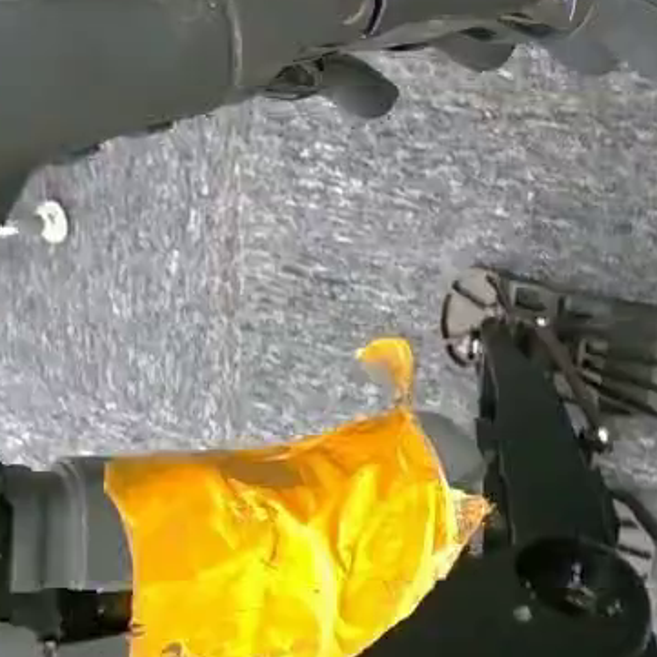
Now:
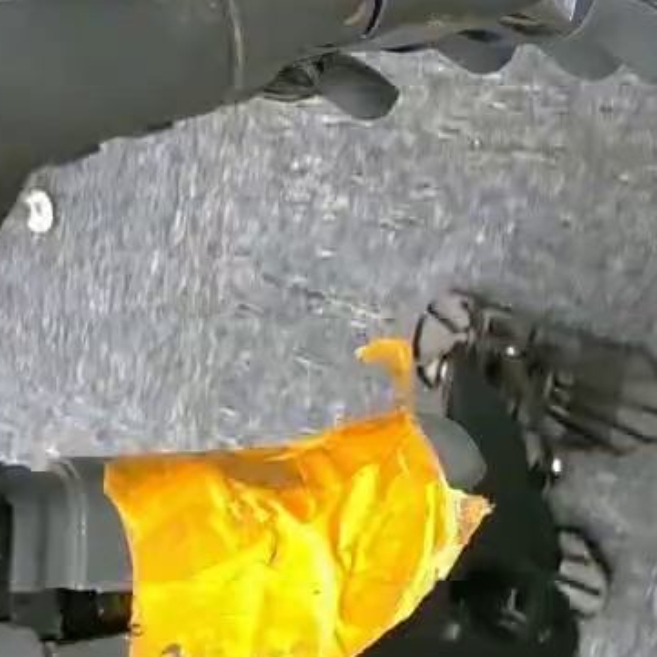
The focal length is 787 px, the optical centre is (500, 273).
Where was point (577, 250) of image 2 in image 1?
[600, 215]
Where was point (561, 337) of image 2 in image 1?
[590, 304]
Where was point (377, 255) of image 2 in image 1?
[397, 237]
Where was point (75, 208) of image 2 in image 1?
[88, 215]
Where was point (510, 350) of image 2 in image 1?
[540, 321]
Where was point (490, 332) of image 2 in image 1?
[518, 304]
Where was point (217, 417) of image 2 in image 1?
[250, 412]
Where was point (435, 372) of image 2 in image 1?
[467, 349]
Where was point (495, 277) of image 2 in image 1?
[518, 249]
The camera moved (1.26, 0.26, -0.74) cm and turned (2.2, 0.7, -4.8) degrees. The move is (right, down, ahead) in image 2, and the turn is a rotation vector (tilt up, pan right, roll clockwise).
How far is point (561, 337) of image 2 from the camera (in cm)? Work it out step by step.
Same point in image 1: (590, 304)
Lens distortion: small
With the camera's turn undone = (590, 304) rotated by (-2.2, -0.7, 4.8) degrees = (576, 341)
Parallax in x = 576 - 561 = 15 px
Pixels from centre = 576 - 500 = 76 px
Depth = (focal length × move right - pixels from centre × move ahead) / parallax = (787 × 1.26 - 76 × (-0.74)) / 15 = (991.62 - (-56.24)) / 15 = 1047.86 / 15 = 69.9 cm
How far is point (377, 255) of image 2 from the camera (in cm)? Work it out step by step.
Same point in image 1: (397, 237)
Lens distortion: small
With the camera's turn undone = (397, 237) rotated by (-2.2, -0.7, 4.8) degrees = (389, 258)
Parallax in x = 389 - 377 = 12 px
Pixels from centre = 389 - 500 = -111 px
Depth = (focal length × move right - pixels from centre × move ahead) / parallax = (787 × 1.26 - (-111) × (-0.74)) / 12 = (991.62 - 82.14) / 12 = 909.48 / 12 = 75.8 cm
